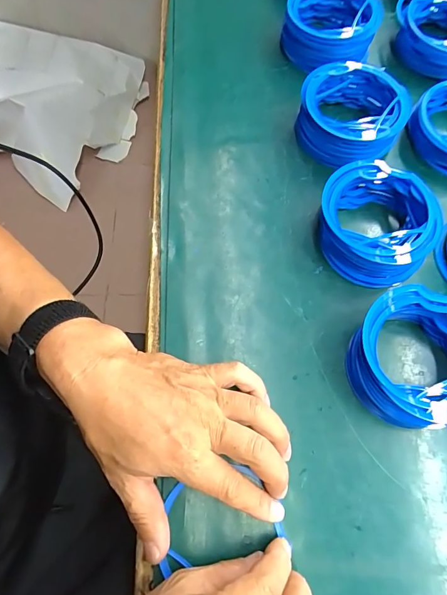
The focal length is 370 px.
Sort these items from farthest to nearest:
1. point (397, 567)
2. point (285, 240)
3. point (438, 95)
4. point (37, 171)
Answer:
1. point (37, 171)
2. point (438, 95)
3. point (285, 240)
4. point (397, 567)

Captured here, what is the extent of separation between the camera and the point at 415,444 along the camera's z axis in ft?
0.938

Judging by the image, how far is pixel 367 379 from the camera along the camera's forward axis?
28.3 cm

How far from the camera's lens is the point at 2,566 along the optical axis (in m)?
0.351

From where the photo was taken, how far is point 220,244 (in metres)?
0.345

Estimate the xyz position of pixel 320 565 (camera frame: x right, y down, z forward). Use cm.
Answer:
(6.8, 18.8, 25.5)

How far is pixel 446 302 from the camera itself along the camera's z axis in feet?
0.969

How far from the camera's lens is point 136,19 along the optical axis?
1.306 meters

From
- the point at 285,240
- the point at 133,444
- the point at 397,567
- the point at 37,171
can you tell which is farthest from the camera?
the point at 37,171

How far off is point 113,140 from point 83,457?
3.773 feet

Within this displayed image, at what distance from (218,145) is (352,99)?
0.151 m

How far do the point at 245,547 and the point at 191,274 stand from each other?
0.714ft

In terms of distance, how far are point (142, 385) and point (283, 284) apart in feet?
0.509

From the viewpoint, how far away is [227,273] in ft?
1.101

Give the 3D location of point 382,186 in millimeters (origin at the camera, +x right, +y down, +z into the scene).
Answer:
(146, -102, 356)

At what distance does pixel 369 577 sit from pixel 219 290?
239 millimetres

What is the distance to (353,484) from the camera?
275 mm

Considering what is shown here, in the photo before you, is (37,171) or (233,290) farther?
(37,171)

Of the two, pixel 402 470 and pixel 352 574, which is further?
pixel 402 470

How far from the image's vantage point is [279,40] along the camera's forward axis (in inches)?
17.72

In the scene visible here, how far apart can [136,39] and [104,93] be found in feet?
0.875

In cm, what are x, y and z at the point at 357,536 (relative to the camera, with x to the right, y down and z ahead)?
(9.6, 17.1, 26.1)

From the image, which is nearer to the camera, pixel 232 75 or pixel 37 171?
pixel 232 75
